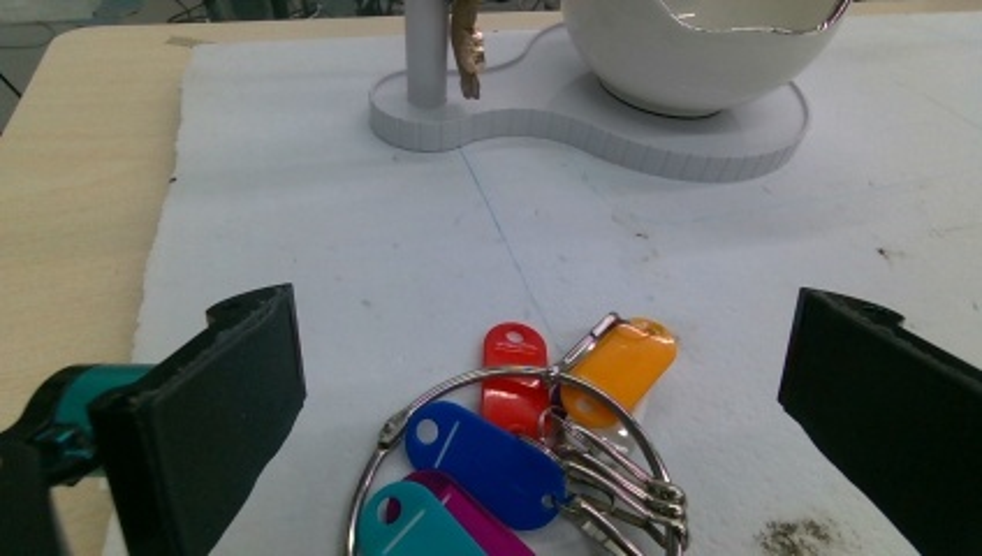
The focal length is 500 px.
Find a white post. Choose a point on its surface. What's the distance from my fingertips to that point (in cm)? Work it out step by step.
Where the fingertips would meet: pixel (534, 311), depth ≈ 11.4 cm
White post: pixel (427, 28), depth ≈ 22.7 cm
Ahead = object depth − fingertip depth = 22.7 − 11.4 = 11.3 cm
Right of the fingertips ≈ -3.9 cm
Down from the fingertips ≈ -12.0 cm
Straight-line distance = √(ahead² + right² + down²) = √(11.3² + (-3.9)² + (-12.0)²) = 16.9 cm
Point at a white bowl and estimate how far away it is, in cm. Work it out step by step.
Location: (686, 56)
Opposite edges: (584, 59), (811, 59)
Size in pixels = 811 − 584 = 227 px
Real size ≈ 10.2 cm
Depth = focal length × real size / size in pixels = 500 × 10.2 / 227 = 22.5 cm
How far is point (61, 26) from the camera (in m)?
1.599
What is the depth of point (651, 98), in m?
0.248
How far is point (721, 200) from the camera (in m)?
0.247
